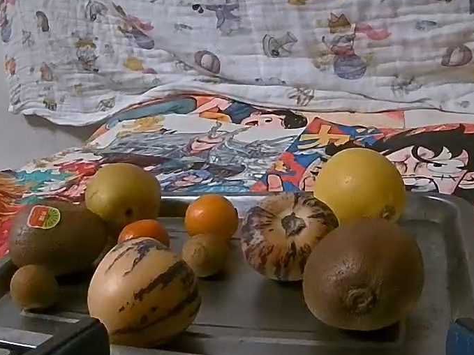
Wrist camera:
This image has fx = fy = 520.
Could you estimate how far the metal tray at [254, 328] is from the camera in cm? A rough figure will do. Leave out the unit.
26

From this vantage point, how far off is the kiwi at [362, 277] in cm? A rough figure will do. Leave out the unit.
22

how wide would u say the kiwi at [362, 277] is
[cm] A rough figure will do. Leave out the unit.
5

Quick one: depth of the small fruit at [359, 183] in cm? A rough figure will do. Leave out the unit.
32

